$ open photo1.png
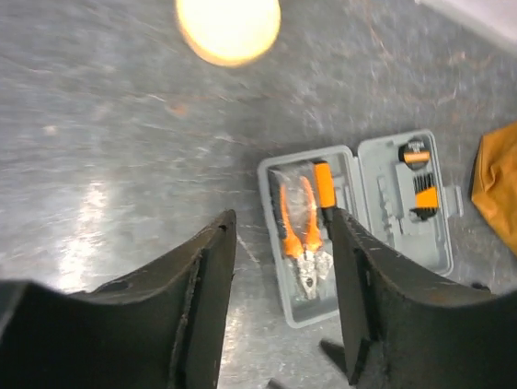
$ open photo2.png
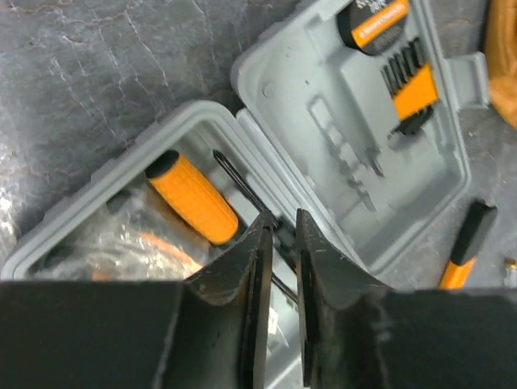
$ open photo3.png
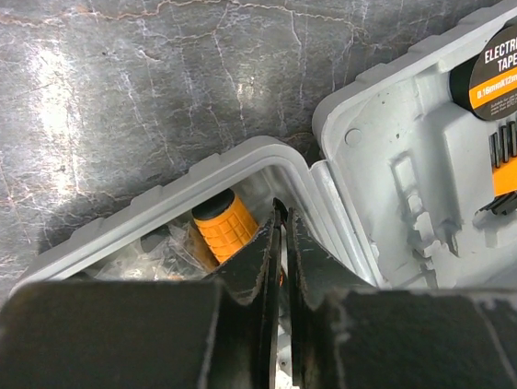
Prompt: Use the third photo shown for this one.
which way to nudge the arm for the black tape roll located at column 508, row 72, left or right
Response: right

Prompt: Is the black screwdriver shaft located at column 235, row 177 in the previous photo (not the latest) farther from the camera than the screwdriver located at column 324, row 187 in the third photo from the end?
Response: No.

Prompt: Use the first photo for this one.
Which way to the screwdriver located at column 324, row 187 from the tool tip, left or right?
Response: right

